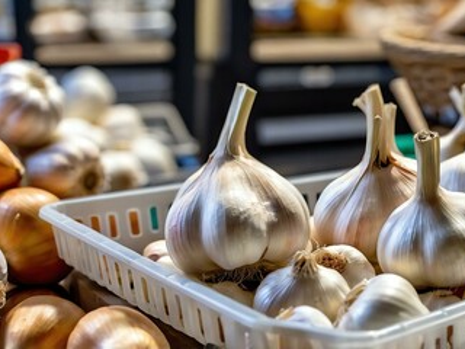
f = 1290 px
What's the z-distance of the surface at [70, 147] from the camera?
From the lens, the surface at [70, 147] is about 34.0 in away.
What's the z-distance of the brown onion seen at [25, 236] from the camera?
From the lens, the brown onion seen at [25, 236] is about 30.0 in away.
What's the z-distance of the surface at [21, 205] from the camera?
From the lens, the surface at [21, 205] is about 30.1 in away.
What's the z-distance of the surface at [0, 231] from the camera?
From the lens, the surface at [0, 231] is about 29.7 in away.
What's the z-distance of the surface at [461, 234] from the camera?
From the lens, the surface at [461, 234] is about 26.1 in away.
